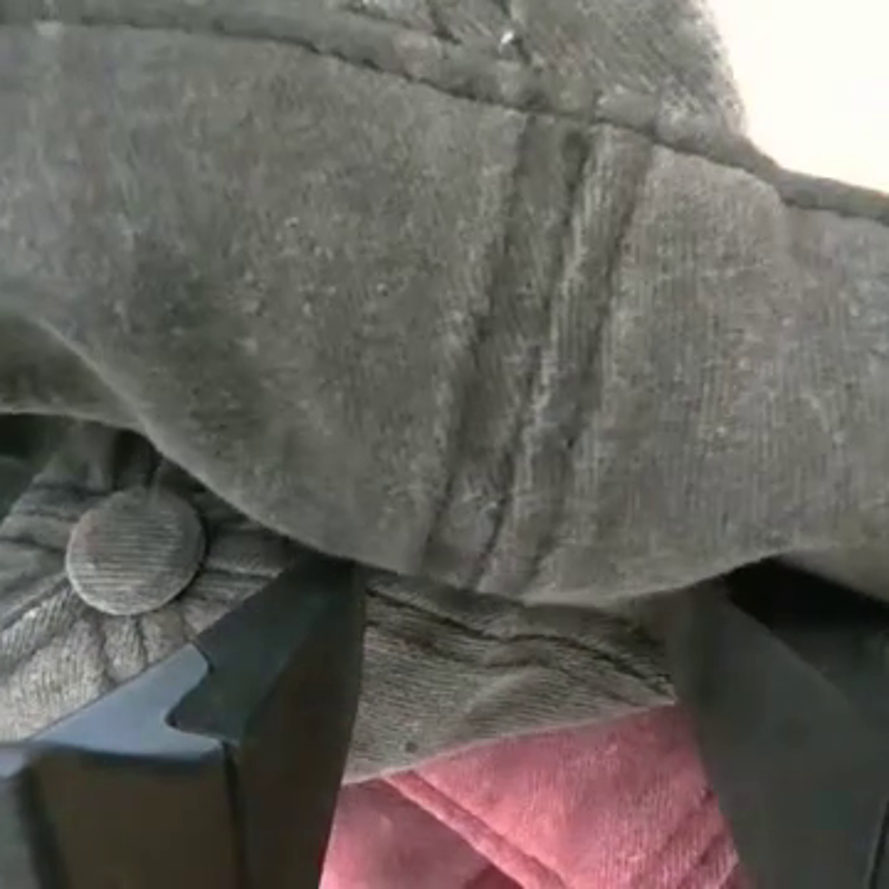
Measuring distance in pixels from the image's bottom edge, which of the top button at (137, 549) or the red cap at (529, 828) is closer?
the red cap
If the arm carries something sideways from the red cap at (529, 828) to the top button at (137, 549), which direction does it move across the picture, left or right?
left
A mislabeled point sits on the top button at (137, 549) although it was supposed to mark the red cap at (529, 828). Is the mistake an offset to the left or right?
left
